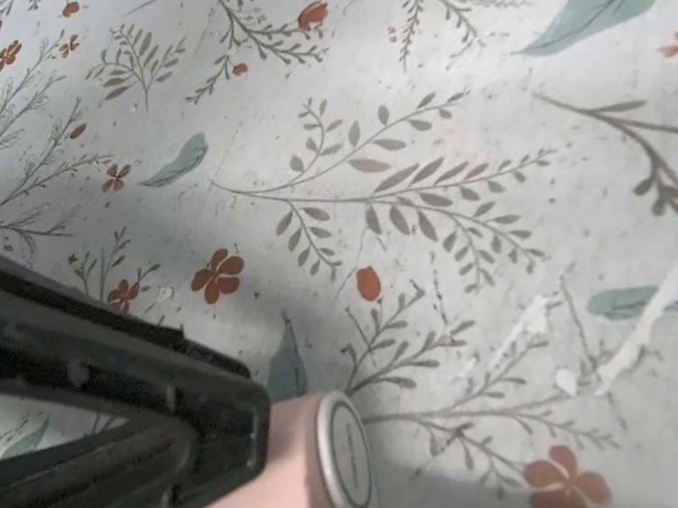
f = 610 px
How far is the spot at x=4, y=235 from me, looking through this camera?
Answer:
Roughly 23.1 centimetres
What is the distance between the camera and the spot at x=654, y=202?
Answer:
Roughly 13.8 centimetres
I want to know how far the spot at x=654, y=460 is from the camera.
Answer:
Roughly 11.6 centimetres
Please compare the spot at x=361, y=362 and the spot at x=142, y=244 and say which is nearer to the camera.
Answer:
The spot at x=361, y=362
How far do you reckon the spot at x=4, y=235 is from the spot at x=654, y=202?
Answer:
Roughly 22.0 centimetres
